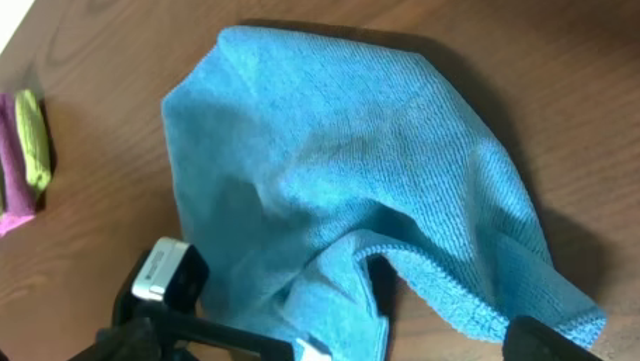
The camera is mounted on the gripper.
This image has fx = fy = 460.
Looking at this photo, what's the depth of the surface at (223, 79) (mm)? 333 millimeters.
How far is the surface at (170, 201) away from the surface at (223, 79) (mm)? 125 millimeters.
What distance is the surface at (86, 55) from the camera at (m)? 0.498 meters.
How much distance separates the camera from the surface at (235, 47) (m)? 0.321 meters.
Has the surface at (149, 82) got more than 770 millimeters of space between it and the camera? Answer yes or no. No.
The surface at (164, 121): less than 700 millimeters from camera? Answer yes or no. Yes.
